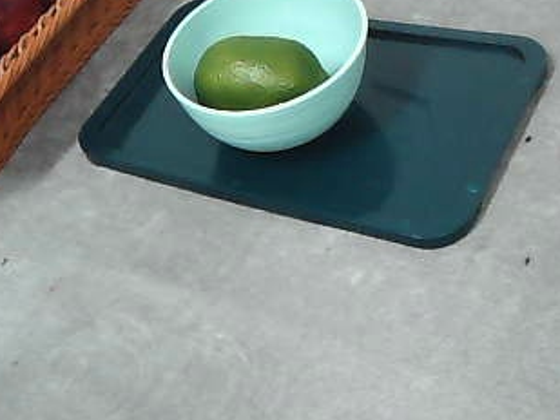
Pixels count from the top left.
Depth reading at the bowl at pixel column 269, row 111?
Roughly 43.9 cm from the viewpoint.

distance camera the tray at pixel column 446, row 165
45.7 cm, roughly.

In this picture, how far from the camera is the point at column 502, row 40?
Somewhere near 50.8 cm.

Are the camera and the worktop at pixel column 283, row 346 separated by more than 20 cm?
yep

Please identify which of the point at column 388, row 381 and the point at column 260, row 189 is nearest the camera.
The point at column 388, row 381, by the look of it.

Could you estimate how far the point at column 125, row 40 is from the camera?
Estimated at 61.3 cm.

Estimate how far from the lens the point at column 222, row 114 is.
Roughly 44.5 cm from the viewpoint.

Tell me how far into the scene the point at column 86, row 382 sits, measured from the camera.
41.8 cm or so.

